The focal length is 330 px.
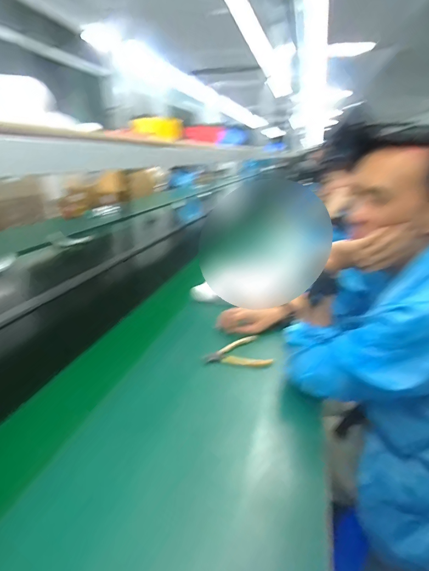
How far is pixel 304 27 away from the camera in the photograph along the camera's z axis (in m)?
1.963

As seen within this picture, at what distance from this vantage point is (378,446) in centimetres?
70.3

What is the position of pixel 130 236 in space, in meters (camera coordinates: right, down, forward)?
(-0.633, -0.371, 2.514)

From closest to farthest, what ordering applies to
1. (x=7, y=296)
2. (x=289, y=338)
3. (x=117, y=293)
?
1. (x=289, y=338)
2. (x=117, y=293)
3. (x=7, y=296)

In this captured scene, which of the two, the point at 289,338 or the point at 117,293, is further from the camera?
the point at 117,293

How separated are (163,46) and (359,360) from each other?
2161 mm

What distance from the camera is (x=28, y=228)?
7.076 ft

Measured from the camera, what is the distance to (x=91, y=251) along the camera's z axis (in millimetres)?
2467

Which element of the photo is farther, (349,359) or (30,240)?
(30,240)

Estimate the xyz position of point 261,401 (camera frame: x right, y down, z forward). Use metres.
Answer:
(0.091, 0.223, 0.638)

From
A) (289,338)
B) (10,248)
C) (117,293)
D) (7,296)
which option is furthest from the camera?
(7,296)

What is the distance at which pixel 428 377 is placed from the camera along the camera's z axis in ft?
1.725

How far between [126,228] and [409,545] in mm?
2291

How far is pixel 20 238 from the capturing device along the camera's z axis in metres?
2.060

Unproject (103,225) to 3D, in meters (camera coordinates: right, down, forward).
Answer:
(-0.810, -0.440, 2.435)

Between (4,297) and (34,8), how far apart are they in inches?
72.75

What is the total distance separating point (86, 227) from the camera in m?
2.420

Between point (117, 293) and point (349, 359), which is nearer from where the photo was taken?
point (349, 359)

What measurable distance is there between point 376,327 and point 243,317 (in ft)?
1.185

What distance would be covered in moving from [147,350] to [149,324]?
101 mm

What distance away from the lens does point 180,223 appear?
2.791 metres

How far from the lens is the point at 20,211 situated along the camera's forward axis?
7.935 ft

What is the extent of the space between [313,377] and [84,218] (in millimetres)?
2181
